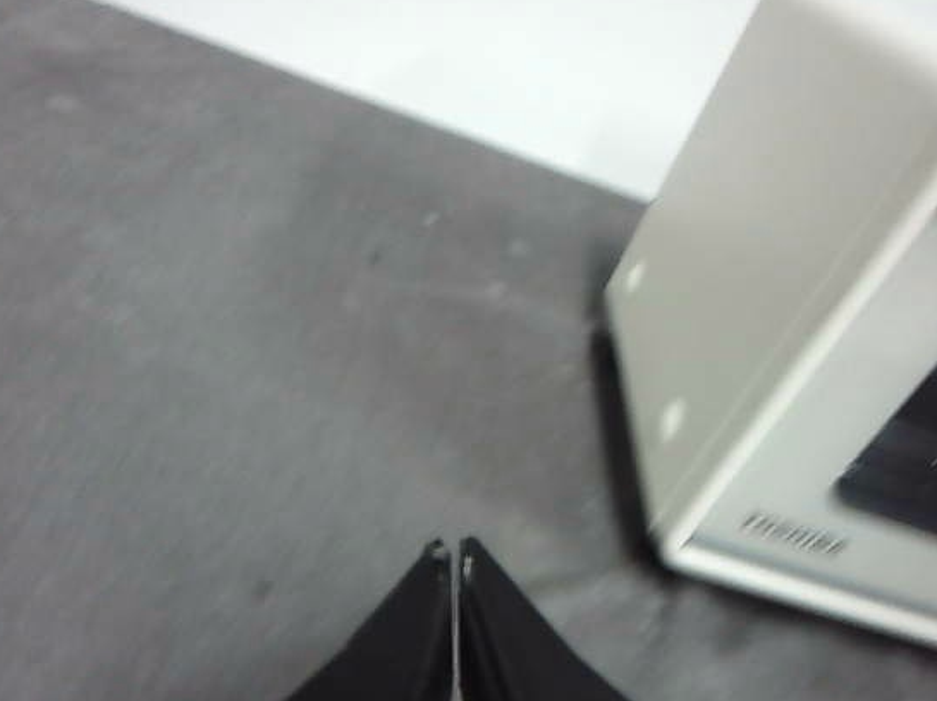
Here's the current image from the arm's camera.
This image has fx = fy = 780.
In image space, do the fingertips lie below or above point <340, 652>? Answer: In the 2D image, the fingertips are above point <340, 652>.
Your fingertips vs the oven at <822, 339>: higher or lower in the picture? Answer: In the picture, the fingertips appear lower than the oven at <822, 339>.
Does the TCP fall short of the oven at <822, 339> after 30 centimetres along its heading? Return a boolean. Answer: false
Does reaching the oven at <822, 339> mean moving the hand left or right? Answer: I'd say right.
